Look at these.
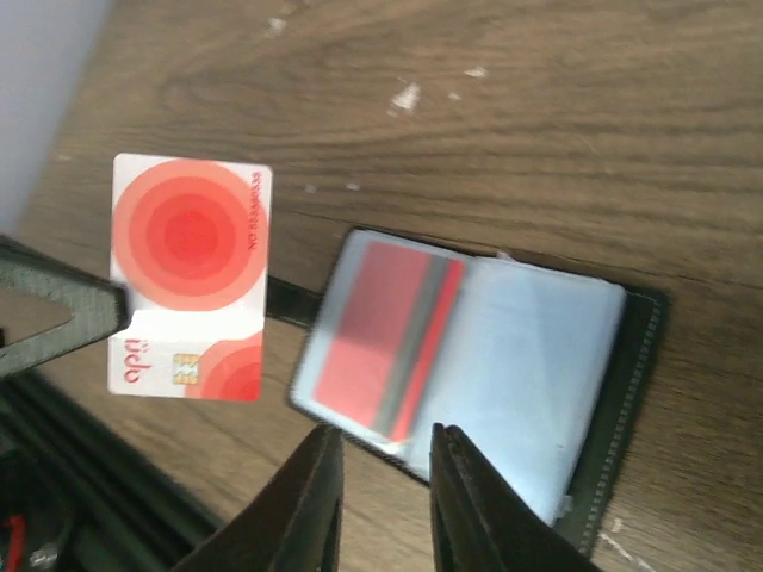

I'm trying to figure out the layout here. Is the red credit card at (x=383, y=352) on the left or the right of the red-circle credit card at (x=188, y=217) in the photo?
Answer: Right.
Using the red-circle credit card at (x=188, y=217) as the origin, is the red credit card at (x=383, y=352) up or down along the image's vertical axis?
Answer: Down.
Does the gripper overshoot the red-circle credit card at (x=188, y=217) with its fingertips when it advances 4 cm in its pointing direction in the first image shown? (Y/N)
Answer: N.
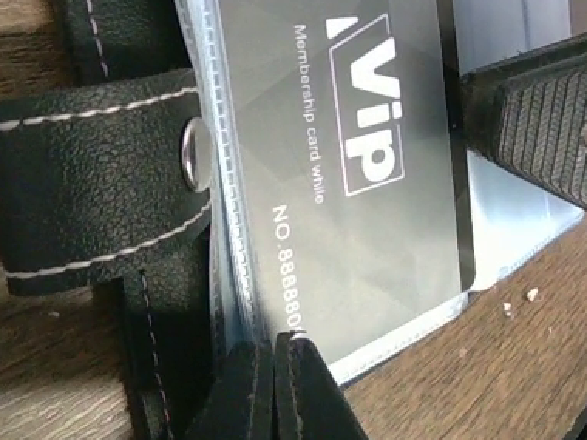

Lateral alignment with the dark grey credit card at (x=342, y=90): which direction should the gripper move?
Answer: Right.
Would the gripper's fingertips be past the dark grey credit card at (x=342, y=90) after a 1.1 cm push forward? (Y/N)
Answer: N.
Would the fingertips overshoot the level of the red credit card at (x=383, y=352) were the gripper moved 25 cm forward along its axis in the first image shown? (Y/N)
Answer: Y.
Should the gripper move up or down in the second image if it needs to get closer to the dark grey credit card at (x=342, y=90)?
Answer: Up.
